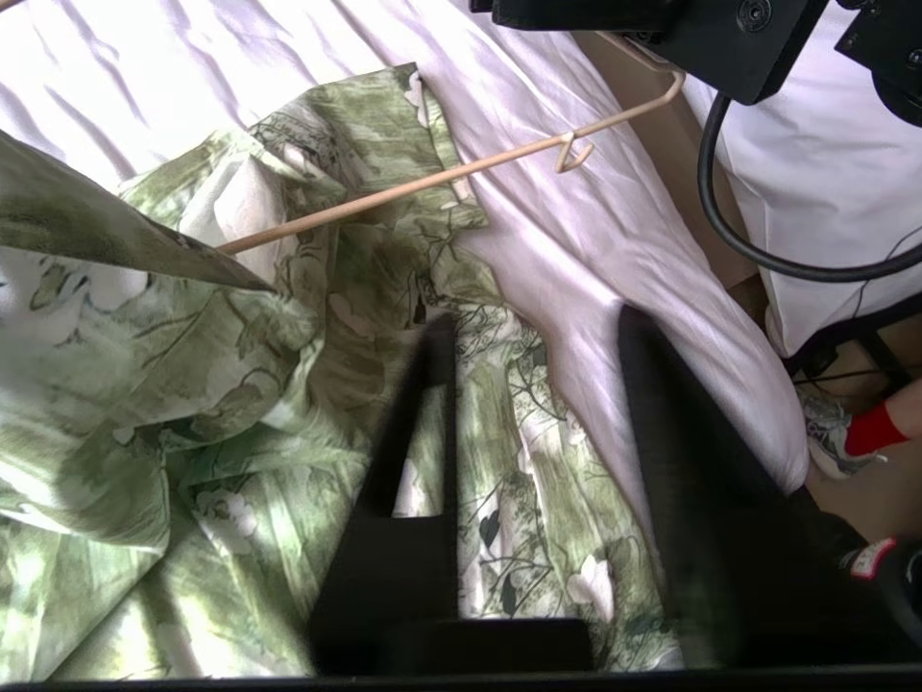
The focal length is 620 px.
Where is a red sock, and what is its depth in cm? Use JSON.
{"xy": [876, 433], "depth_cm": 125.6}
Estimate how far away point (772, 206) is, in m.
1.12
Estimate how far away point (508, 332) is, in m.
0.42
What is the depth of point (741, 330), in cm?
57.9
